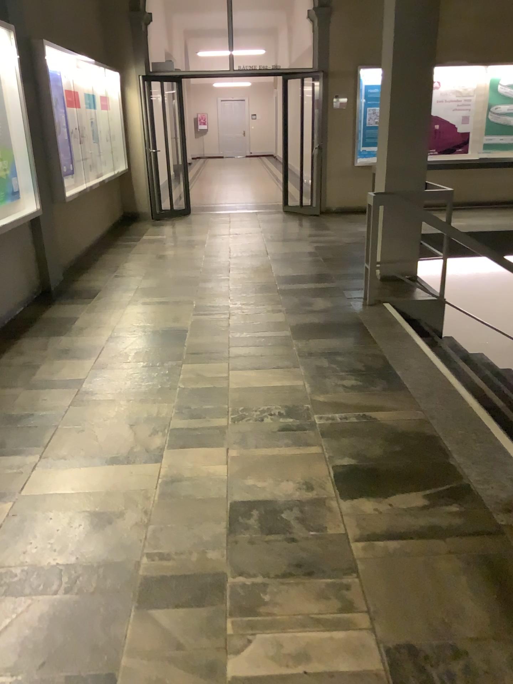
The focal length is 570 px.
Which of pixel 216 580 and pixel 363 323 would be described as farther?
pixel 363 323

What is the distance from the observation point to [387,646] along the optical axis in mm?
1675

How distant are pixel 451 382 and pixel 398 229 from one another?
1.78 m

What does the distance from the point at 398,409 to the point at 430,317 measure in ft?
6.14

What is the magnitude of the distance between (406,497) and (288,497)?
1.58 ft

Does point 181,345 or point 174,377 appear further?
point 181,345

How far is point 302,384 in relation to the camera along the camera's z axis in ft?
11.0

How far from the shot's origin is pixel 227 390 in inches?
130

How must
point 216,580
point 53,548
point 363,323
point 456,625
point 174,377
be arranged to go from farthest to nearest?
point 363,323 → point 174,377 → point 53,548 → point 216,580 → point 456,625

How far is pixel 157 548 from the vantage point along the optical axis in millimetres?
2074

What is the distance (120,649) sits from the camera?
5.49 feet

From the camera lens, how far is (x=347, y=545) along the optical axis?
2.07 meters

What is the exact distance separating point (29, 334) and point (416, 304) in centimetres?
310

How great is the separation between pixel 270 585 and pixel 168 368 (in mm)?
1909

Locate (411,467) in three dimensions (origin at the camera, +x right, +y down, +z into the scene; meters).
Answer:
(0.70, 0.60, 2.53)

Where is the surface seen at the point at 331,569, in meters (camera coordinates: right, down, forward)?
(0.26, 0.81, 1.96)

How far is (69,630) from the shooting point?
1.74 m

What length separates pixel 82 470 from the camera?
2561 millimetres

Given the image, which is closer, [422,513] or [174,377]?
[422,513]

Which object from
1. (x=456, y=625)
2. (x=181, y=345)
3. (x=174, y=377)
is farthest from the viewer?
(x=181, y=345)

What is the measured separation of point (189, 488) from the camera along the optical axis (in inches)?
95.0

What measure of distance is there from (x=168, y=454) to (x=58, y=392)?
1017 millimetres

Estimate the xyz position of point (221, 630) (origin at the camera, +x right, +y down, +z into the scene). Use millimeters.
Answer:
(-103, 904, 1728)
